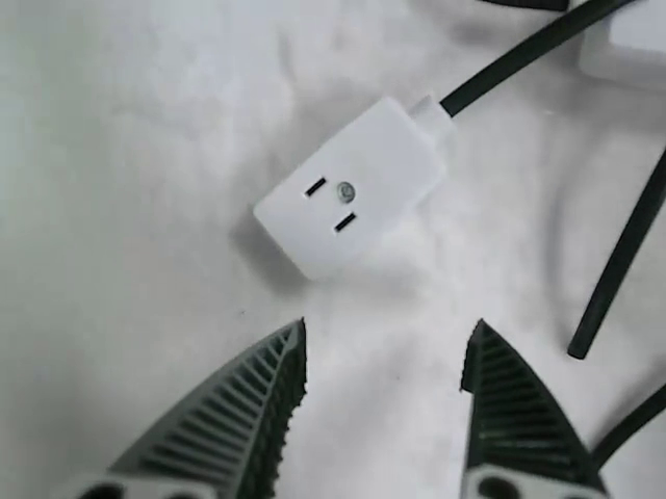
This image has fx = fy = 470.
Work out whether pixel x=197, y=360 or pixel x=621, y=146 is the more distant one.
I'd go with pixel x=197, y=360.
Is pixel x=161, y=265 in front of pixel x=329, y=163, as seen from the camera?
No
Pixel x=169, y=434 vs pixel x=322, y=108: is the first one nearer the camera?
Yes
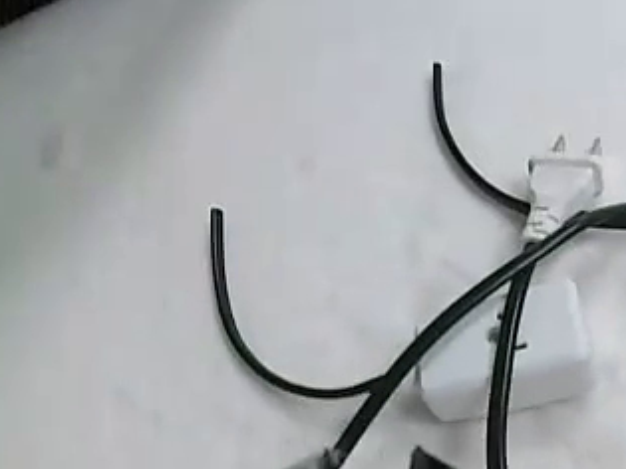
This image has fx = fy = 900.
Work out whether pixel x=179, y=163 or pixel x=142, y=446 is the more distant one.
I'd go with pixel x=179, y=163.
Is pixel x=573, y=444 in front of pixel x=418, y=34, as seen from the camera?
Yes
Pixel x=555, y=255 vs pixel x=138, y=312: is the first one nearer the camera?
Yes
